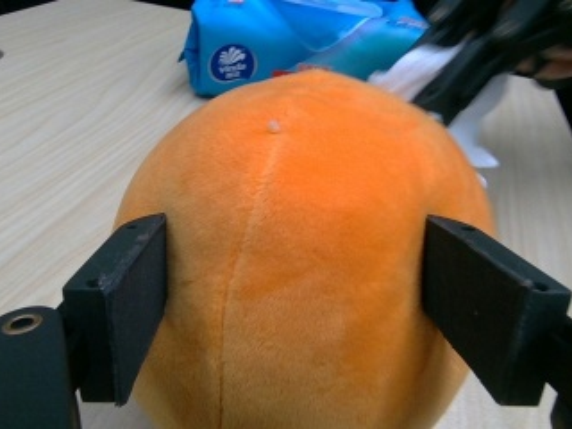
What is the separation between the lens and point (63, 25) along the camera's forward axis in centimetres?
41.7

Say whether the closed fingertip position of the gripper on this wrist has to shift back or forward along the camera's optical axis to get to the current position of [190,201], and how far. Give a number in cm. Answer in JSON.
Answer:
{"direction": "back", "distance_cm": 2.9}

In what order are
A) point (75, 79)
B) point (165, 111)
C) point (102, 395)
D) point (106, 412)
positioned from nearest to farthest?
point (102, 395), point (106, 412), point (165, 111), point (75, 79)

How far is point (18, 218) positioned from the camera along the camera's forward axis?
7.65 inches

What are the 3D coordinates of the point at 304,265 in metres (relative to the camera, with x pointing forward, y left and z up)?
(0.075, -0.003, -0.010)

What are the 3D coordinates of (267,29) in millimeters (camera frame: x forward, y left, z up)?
(282, 14, 135)

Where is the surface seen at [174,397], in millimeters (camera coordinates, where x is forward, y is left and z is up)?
(81, 24, -39)

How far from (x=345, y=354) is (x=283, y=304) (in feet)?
0.051

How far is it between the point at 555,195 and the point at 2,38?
0.504 meters

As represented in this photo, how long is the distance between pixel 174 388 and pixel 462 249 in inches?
2.58

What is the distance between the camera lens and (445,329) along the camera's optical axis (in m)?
0.082

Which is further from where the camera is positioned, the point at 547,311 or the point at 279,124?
the point at 279,124

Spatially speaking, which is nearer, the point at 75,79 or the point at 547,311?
the point at 547,311

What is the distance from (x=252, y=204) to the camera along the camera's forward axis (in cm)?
7.8

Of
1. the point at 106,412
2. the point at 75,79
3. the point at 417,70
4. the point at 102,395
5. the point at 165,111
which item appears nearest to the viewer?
the point at 102,395

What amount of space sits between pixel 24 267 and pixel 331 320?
0.163 metres

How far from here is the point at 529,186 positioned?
10.65 inches

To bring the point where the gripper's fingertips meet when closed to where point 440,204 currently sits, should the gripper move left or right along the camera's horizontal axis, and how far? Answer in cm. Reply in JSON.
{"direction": "right", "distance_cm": 3.6}

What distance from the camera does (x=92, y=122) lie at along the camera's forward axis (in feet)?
0.891

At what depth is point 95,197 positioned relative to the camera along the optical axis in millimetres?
213

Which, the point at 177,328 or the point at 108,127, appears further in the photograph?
the point at 108,127

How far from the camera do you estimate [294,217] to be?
76 mm

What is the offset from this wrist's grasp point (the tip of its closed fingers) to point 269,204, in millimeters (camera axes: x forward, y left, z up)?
(-37, 5, 10)

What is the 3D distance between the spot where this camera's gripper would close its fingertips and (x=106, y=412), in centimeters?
8.5

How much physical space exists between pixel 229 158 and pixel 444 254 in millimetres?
50

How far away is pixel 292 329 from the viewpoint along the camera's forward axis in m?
0.074

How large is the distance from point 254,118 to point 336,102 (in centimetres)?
2.1
